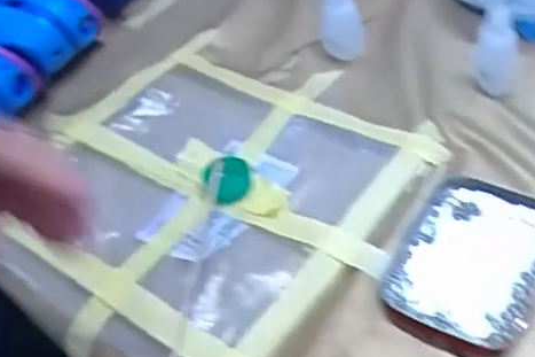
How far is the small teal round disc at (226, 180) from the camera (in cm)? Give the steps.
Edges: (201, 179), (251, 179)
Actual size ≈ 3.2 cm
Size in pixels = 251 − 201 = 50 px
Focal length ≈ 680 px
Distance = focal length × actual size ÷ size in pixels = 680 × 3.2 ÷ 50 = 43.5 cm
